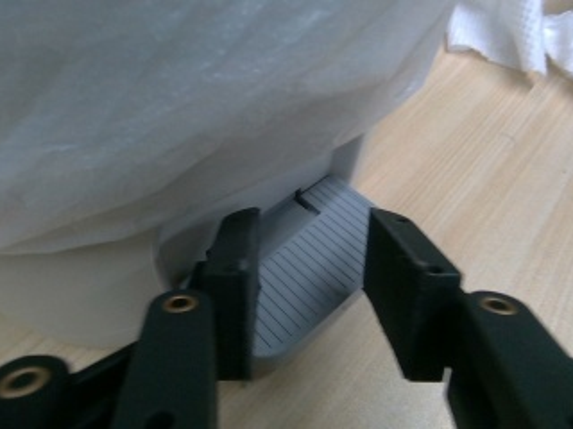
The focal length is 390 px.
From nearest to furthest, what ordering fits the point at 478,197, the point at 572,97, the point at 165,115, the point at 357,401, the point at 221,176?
the point at 165,115
the point at 221,176
the point at 357,401
the point at 478,197
the point at 572,97

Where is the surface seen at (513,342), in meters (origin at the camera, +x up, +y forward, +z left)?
(-0.020, 0.060, -0.035)

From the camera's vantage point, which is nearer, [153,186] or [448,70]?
[153,186]

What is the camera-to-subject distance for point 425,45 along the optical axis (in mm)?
78

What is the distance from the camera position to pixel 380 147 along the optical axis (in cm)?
19.9

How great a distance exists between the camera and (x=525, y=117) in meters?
0.214

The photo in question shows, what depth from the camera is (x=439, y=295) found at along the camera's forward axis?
0.241 ft

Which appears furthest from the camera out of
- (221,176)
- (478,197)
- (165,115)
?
(478,197)

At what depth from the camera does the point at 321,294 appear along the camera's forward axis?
11.1 cm

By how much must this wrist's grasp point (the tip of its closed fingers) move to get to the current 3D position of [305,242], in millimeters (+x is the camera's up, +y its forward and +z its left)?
(-2, 14, 1)

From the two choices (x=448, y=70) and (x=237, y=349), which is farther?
(x=448, y=70)

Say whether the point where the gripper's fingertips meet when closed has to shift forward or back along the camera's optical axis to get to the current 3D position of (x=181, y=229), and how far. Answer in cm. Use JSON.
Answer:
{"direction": "back", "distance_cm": 3.3}

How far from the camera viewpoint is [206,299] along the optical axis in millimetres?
69

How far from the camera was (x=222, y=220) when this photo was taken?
93 millimetres

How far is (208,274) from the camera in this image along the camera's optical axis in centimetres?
7.1

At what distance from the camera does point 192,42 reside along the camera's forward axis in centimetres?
4.5

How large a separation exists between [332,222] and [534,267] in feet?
0.295

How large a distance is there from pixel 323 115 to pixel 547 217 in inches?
5.94

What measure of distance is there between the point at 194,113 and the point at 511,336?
58 mm

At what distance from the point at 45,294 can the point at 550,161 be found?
21.9 centimetres

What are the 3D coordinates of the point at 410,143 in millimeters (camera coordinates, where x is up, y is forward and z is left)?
(36, 201, -64)

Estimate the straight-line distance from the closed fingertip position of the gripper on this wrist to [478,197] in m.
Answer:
0.105

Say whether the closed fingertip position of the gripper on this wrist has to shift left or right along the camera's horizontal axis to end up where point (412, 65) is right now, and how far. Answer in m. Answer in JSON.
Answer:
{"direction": "right", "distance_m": 0.018}

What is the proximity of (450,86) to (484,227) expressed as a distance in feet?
0.336

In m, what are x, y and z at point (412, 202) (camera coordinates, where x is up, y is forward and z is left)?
(0.005, 0.177, -0.057)
